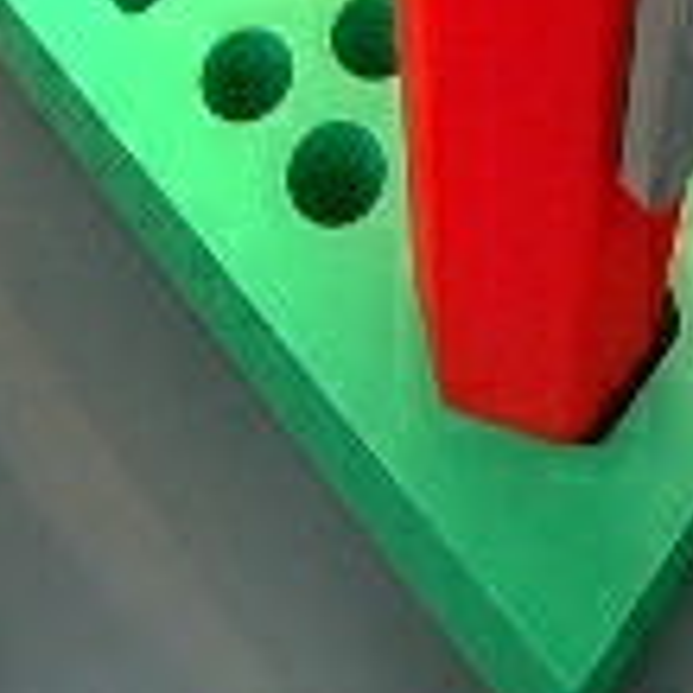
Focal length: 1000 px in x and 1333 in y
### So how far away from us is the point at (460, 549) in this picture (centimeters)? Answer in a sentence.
The distance between the lens and the point at (460, 549) is 18.6 cm.

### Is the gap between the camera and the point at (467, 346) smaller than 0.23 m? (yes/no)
Yes

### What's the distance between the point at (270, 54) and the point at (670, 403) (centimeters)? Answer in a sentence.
The segment joining the point at (270, 54) and the point at (670, 403) has a length of 11.6 cm.

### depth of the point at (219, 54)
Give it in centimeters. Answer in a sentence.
From the viewpoint of this photo, the point at (219, 54) is 24.2 cm away.

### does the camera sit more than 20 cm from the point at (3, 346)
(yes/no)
Yes

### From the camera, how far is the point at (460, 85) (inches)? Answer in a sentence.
The distance from the camera to the point at (460, 85) is 5.1 in.

